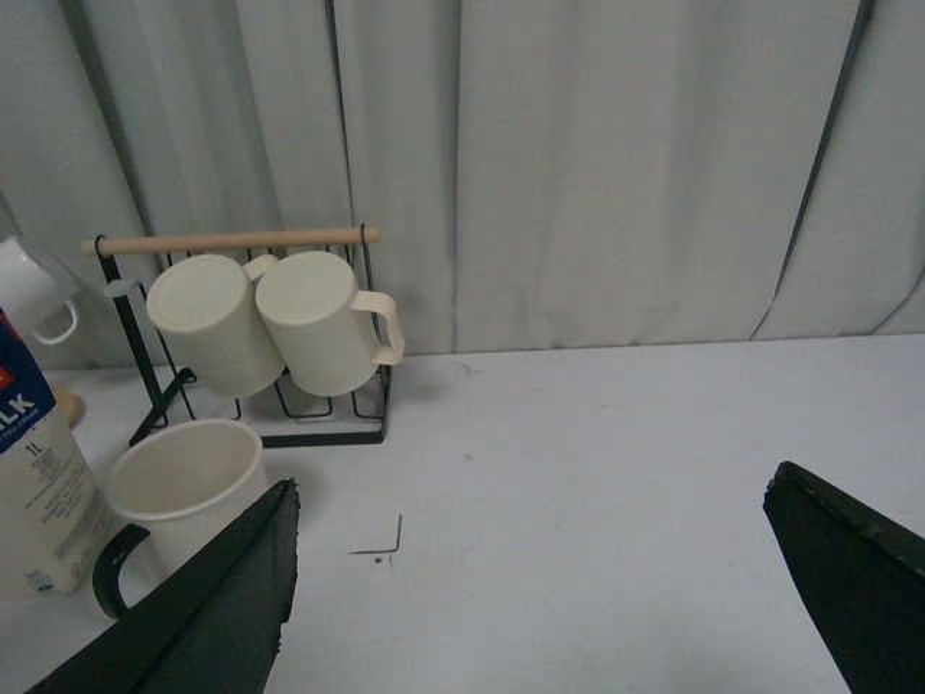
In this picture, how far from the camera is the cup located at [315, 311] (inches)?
16.3
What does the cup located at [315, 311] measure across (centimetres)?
8.7
